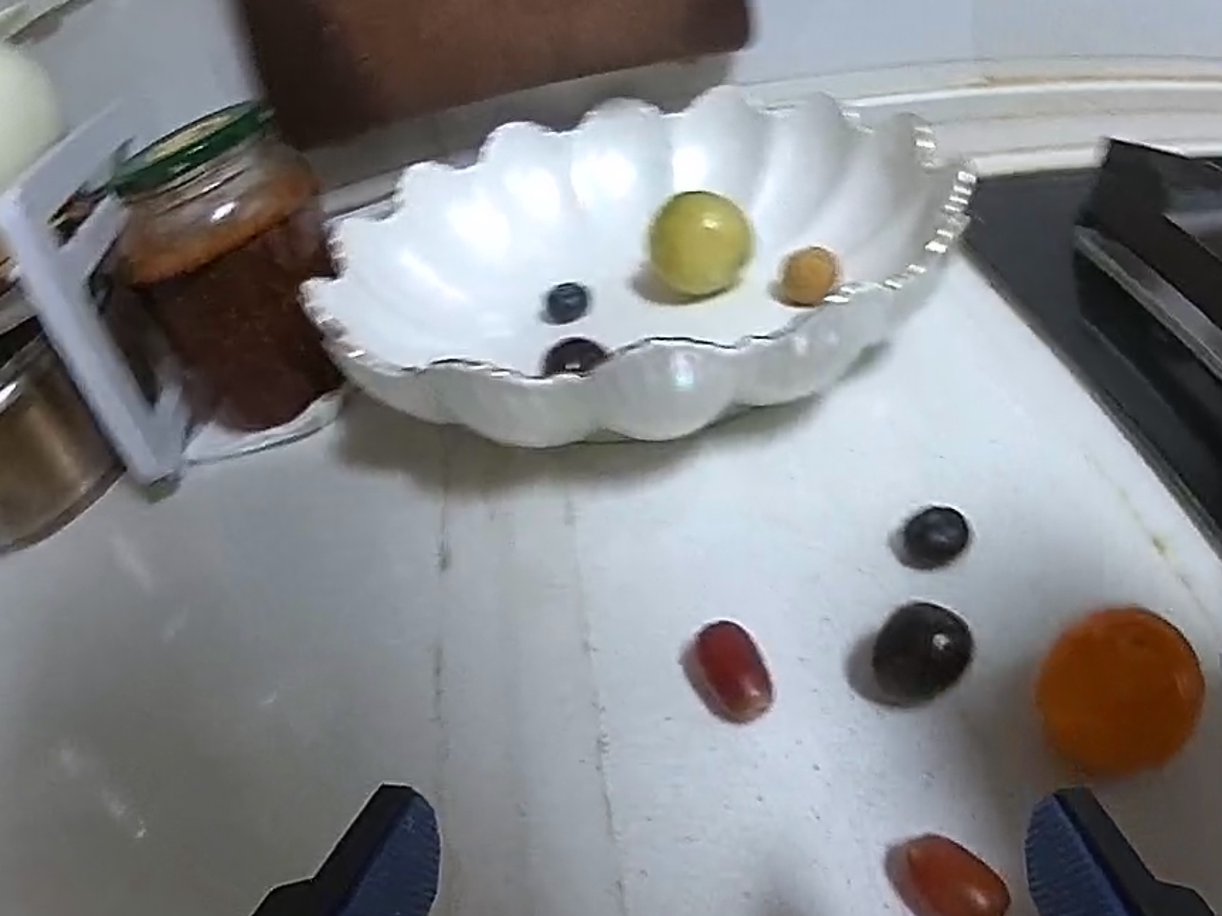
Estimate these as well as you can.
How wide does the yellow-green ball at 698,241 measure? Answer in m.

0.045 meters.

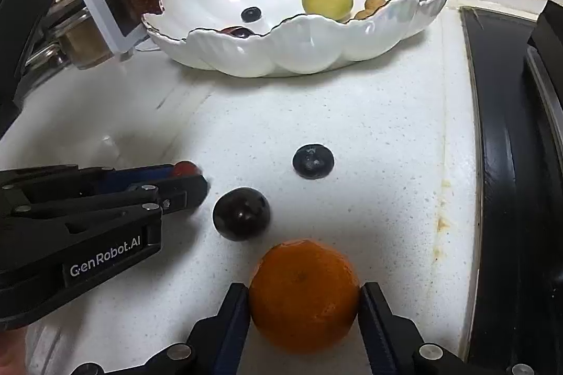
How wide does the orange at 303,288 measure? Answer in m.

0.040 meters.

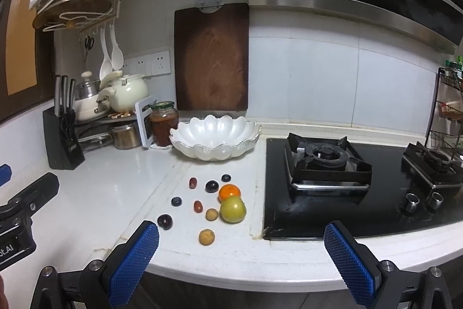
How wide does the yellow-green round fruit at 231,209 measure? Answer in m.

0.045 meters.

